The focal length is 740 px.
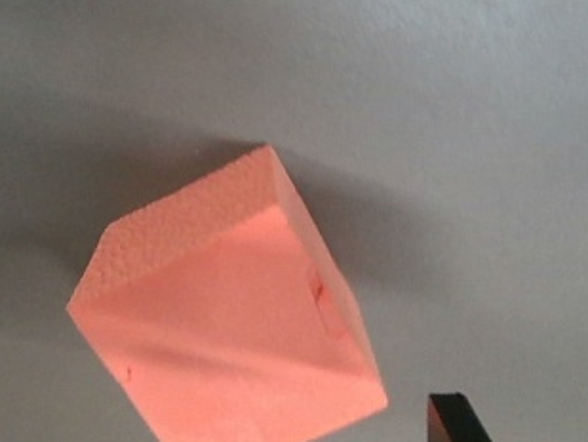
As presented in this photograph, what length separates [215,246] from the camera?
179 millimetres

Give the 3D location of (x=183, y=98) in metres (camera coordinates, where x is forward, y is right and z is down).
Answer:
(0.226, -0.034, -0.038)

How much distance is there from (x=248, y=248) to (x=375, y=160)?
0.237 feet

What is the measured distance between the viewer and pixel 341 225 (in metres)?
0.244

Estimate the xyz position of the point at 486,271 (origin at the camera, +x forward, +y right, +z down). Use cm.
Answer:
(25.1, 6.4, 1.6)

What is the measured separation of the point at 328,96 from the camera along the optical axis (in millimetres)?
228

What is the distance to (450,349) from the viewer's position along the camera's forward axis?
261mm

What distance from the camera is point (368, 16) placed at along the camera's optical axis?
0.220 metres

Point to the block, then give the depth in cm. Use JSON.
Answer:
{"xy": [229, 322], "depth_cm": 18.6}

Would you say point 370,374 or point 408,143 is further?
point 408,143

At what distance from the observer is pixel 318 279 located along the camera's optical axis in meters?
0.183

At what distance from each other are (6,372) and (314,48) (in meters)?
0.154

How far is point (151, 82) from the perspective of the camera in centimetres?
22.4

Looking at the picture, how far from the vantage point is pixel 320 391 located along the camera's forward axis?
0.634 ft

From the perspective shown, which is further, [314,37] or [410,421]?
[410,421]

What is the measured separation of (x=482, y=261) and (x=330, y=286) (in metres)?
0.081

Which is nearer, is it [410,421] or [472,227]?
[472,227]

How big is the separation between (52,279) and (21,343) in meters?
0.027
